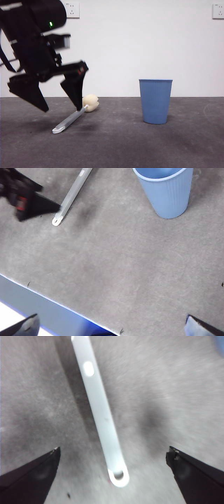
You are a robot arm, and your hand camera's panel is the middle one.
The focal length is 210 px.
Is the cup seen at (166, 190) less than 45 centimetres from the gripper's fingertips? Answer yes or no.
yes
